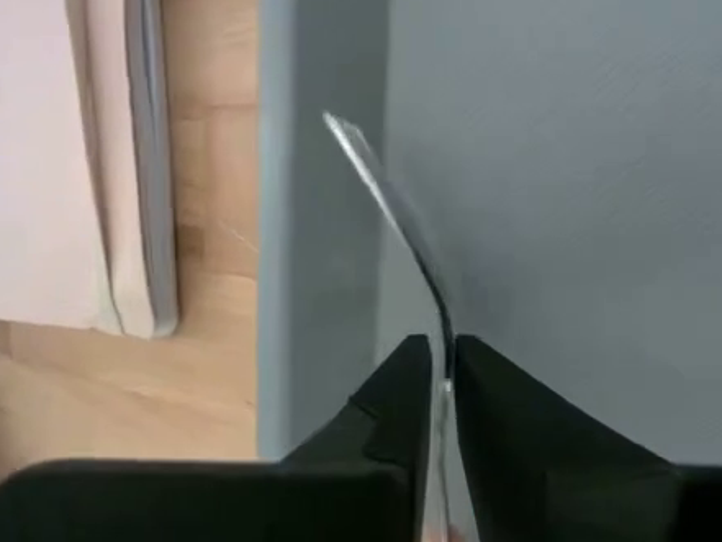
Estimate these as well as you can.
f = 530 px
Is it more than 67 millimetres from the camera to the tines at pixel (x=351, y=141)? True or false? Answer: True.
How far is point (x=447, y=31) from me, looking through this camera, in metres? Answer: 0.115 metres.
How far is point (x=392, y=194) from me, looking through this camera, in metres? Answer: 0.126 metres.
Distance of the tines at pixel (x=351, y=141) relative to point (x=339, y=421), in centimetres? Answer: 7.0 centimetres.
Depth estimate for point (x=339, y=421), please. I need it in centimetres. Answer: 6.9 centimetres.
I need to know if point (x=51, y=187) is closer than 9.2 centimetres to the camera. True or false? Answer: False.
